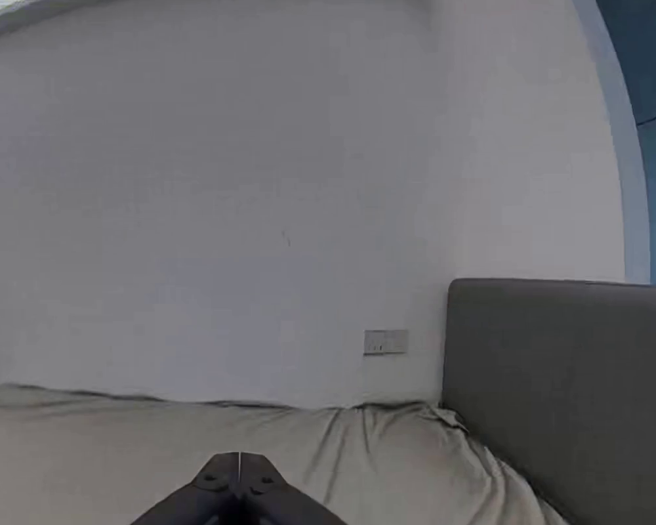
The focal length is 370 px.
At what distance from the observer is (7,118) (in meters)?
1.23

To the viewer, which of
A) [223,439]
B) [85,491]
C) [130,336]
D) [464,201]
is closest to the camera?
[85,491]

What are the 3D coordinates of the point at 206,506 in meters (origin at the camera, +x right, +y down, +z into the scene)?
(-0.026, 0.058, 0.072)

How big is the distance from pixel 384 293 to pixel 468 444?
2.068 ft

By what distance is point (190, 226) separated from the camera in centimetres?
133.8

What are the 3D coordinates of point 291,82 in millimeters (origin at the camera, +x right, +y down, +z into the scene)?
(-115, -727, 1406)

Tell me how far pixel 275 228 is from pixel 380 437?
2.693 ft

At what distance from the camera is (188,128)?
1.35 m

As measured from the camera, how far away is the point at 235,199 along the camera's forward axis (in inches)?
53.69

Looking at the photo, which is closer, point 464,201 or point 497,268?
point 497,268

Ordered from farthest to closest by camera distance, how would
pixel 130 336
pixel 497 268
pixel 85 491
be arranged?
1. pixel 130 336
2. pixel 497 268
3. pixel 85 491

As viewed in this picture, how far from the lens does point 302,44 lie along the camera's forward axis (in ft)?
4.65

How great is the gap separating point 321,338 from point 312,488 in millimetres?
661

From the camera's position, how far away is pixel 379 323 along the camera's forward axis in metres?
1.43

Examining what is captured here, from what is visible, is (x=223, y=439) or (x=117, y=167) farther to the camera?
(x=117, y=167)

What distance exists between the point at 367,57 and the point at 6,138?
1.66m

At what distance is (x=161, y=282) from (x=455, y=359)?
114.3 centimetres

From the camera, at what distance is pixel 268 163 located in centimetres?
138.4

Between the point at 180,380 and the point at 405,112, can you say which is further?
the point at 405,112

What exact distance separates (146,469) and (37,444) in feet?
1.25

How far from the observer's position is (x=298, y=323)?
4.539ft

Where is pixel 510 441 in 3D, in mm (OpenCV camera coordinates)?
(532, 464, 895)

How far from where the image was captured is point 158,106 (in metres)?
1.33
